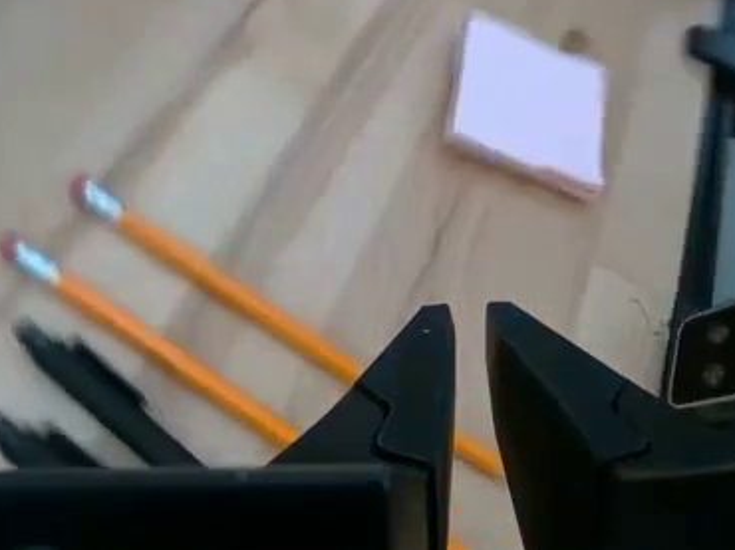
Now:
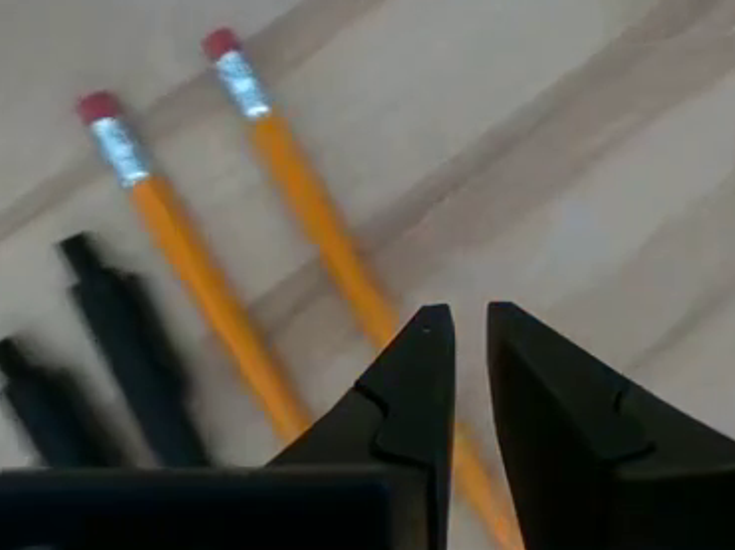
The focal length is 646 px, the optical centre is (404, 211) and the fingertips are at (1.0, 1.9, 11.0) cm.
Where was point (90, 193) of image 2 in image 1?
[27, 300]
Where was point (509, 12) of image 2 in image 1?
[240, 121]
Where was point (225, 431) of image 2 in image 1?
[185, 425]
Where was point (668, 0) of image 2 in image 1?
[322, 88]
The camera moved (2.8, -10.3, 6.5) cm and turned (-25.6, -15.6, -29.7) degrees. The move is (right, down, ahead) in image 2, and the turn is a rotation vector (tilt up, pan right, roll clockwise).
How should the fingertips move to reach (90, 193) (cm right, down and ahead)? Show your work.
Match in image 1: (27, 300)
Lens distortion: small
With the camera's turn undone = (27, 300) rotated by (25.6, 15.6, 29.7) degrees = (286, -135)
Shift in y = -135 - 193 = -328 px
Pixels from centre = -135 - 211 = -346 px
Depth = (focal length * move down - pixels from centre * move ahead) / shift = (646 * (-10.3) - (-346) * 6.5) / (-328) = (-6653.8 - (-2249)) / (-328) = -4404.8 / (-328) = 13.4 cm
Right of the camera = (x - centre x) * depth / focal length = (90 - 404) * 13.4 / 646 = -6.5 cm
Down from the camera = (y - centre y) * depth / focal length = (193 - 211) * 13.4 / 646 = -0.4 cm
Offset = (right, down, depth) - fingertips = (-6.5, -0.4, 13.4) - (1.0, 1.9, 11.0) = (-7.5, -2.3, 2.4) cm
Is that point where the fingertips would close? no
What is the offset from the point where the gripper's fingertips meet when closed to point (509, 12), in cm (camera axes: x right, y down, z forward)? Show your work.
Match in image 1: (240, 121)
Lens distortion: small
With the camera's turn undone = (240, 121) rotated by (25.6, 15.6, 29.7) degrees = (562, -238)
Shift in y = -238 - 12 = -250 px
Pixels from centre = -238 - 211 = -449 px
Depth = (focal length * move down - pixels from centre * move ahead) / shift = (646 * (-10.3) - (-449) * 6.5) / (-250) = (-6653.8 - (-2918.5)) / (-250) = -3735.3 / (-250) = 14.9 cm
Right of the camera = (x - centre x) * depth / focal length = (509 - 404) * 14.9 / 646 = 2.4 cm
Down from the camera = (y - centre y) * depth / focal length = (12 - 211) * 14.9 / 646 = -4.6 cm
Offset = (right, down, depth) - fingertips = (2.4, -4.6, 14.9) - (1.0, 1.9, 11.0) = (1.4, -6.5, 3.9) cm
Is that point where the fingertips would close? no
